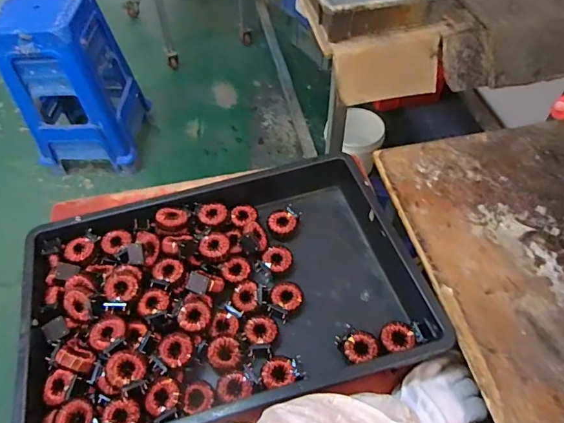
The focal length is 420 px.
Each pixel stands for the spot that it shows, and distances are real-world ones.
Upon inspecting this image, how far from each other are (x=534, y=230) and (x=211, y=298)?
0.49m

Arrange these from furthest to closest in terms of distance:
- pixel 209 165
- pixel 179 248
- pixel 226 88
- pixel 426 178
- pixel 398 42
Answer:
pixel 226 88
pixel 209 165
pixel 398 42
pixel 426 178
pixel 179 248

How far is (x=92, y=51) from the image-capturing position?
143.3 cm

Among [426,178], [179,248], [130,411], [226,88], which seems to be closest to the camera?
[130,411]

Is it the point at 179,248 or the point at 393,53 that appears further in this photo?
the point at 393,53

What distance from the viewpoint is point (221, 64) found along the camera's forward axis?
207.0cm

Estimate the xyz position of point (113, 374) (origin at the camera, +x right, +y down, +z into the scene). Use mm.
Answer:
(-210, 203, 501)

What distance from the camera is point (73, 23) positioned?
1.30 metres

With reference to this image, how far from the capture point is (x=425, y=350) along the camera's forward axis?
53.7cm

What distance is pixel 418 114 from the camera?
1783 mm

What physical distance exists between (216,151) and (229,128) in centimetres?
12.5

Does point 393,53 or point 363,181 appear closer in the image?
point 363,181

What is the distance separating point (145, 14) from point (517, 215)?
7.399 feet

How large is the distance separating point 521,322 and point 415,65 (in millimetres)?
610

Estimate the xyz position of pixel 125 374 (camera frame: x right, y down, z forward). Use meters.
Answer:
(-0.197, 0.204, 0.506)

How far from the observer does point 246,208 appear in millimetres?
733

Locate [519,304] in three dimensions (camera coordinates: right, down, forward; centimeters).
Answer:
(31.1, 12.4, 56.9)

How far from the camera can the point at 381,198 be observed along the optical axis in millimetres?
682

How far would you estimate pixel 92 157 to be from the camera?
5.343ft

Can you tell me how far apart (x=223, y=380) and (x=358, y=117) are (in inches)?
45.83

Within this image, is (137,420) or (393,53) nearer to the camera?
(137,420)

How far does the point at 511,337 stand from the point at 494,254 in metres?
0.12

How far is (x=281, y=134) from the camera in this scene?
181.7cm
